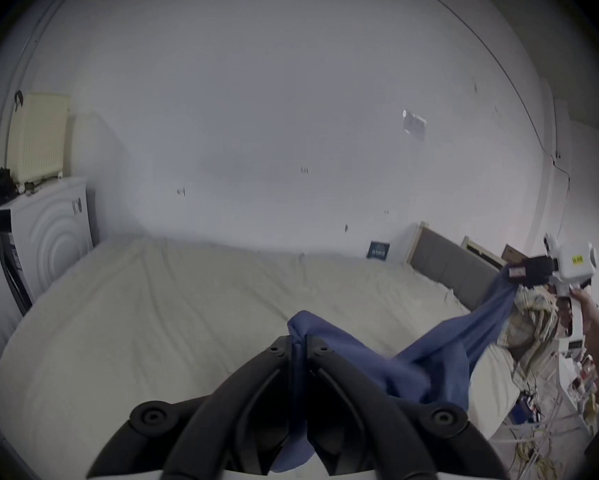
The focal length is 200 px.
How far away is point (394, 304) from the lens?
2.666ft

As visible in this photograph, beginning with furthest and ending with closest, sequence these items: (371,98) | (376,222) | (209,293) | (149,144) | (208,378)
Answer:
1. (376,222)
2. (371,98)
3. (149,144)
4. (209,293)
5. (208,378)

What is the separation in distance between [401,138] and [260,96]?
0.894 meters

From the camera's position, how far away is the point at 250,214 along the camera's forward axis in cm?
106.2

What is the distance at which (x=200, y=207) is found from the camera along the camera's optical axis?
3.215 feet

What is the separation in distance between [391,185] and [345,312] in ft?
2.961

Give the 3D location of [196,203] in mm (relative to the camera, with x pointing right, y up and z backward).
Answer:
(-553, 198, -967)

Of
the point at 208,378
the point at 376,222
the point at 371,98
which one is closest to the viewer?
the point at 208,378

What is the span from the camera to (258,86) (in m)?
0.810

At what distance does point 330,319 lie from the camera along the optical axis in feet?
2.152

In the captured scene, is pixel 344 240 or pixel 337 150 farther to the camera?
pixel 344 240

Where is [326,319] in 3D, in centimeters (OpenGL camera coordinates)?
(9.6, -27.5, -65.1)

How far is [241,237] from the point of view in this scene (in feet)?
3.598

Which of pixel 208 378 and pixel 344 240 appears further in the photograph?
pixel 344 240

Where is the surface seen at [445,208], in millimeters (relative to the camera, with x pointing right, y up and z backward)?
(1225, 282, -1379)

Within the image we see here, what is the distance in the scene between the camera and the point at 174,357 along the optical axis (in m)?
0.372

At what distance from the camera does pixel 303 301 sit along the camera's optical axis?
2.351 ft

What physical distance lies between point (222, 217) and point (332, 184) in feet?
2.118

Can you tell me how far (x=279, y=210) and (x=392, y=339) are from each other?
0.839m

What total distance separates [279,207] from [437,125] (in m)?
1.319

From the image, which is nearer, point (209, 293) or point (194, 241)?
point (209, 293)

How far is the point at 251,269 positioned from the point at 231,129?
2.307ft

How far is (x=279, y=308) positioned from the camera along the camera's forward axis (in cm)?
64.8
